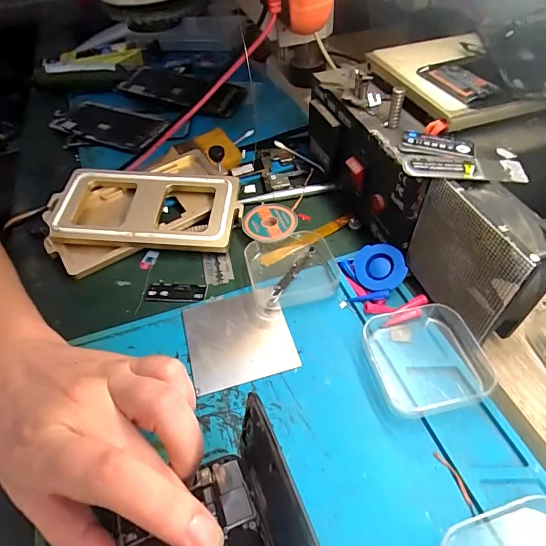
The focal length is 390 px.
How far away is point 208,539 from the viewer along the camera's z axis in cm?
14.3

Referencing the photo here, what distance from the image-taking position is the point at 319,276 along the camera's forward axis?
0.964ft

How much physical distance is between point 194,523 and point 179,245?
0.208 meters

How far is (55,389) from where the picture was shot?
0.182 m

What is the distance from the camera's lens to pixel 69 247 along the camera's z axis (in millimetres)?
323

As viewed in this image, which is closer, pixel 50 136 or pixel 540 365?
pixel 540 365

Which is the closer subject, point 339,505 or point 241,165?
point 339,505

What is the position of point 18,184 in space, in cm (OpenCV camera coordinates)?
(-26.9, -9.4, 41.4)

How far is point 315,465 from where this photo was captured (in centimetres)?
21.2

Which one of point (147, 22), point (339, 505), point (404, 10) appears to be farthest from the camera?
point (404, 10)

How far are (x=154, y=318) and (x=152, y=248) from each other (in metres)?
0.068

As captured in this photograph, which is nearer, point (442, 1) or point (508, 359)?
point (508, 359)

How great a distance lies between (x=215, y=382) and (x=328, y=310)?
91mm

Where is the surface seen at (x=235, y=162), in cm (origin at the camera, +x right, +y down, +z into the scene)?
(-3.6, -10.8, 38.4)

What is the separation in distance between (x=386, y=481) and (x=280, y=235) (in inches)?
7.30

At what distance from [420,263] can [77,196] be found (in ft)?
0.957

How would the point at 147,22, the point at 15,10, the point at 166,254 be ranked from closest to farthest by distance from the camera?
1. the point at 166,254
2. the point at 147,22
3. the point at 15,10

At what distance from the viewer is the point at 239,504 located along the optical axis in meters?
0.195

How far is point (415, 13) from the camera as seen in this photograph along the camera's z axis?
2.013 feet

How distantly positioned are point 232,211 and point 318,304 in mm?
111

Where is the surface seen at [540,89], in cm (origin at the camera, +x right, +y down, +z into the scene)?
(16.7, -11.5, 24.4)

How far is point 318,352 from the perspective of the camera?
0.257 m

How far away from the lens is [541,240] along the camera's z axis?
19.8cm
